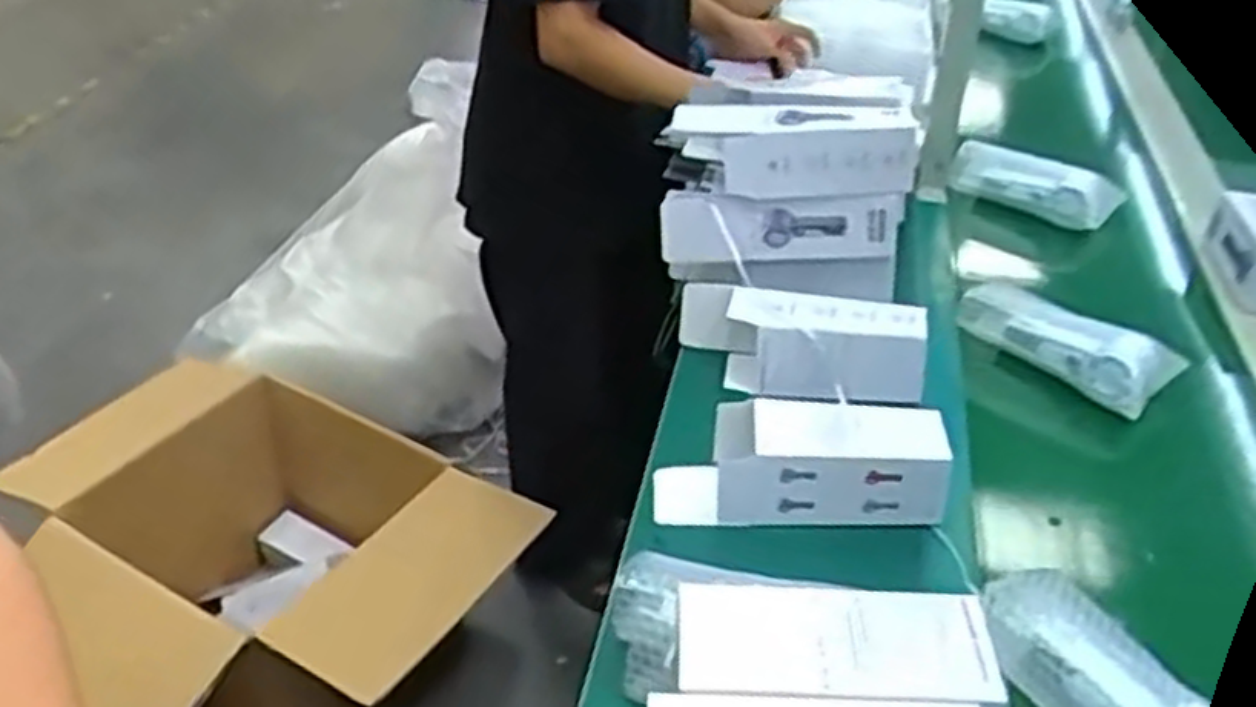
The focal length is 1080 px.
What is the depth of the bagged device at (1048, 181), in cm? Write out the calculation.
Edge pixels: (954, 157), (1114, 212)
Real size ≈ 22.6 cm
Size in pixels = √((1114 − 954)² + (212 − 157)²) = 169 px
Distance = focal length × real size / size in pixels = 1080 × 22.6 / 169 = 144.4 cm
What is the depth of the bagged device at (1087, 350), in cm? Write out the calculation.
Edge pixels: (970, 287), (1162, 389)
Real size ≈ 22.9 cm
Size in pixels = √((1162 − 970)² + (389 − 287)²) = 217 px
Distance = focal length × real size / size in pixels = 1080 × 22.9 / 217 = 114.0 cm
